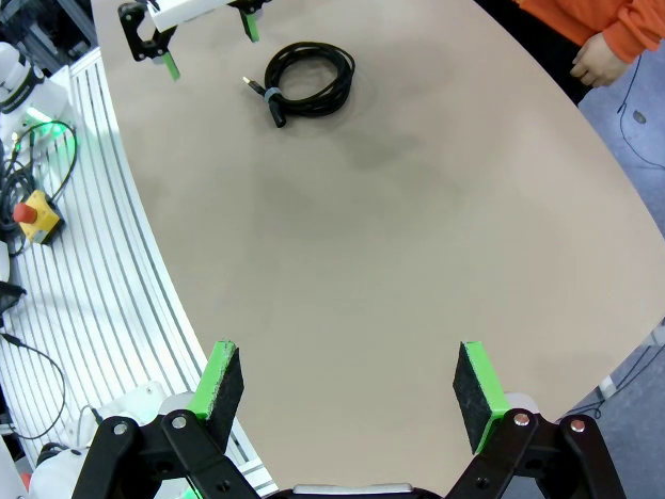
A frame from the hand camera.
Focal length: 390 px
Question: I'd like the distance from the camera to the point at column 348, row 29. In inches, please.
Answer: 20.5in

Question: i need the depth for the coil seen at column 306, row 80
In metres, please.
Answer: 0.501m

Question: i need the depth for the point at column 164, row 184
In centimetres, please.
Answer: 48.0cm

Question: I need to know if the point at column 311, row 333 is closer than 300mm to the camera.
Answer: no

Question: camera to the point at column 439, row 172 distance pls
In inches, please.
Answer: 17.8in

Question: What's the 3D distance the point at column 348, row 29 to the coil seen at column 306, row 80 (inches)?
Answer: 4.6in

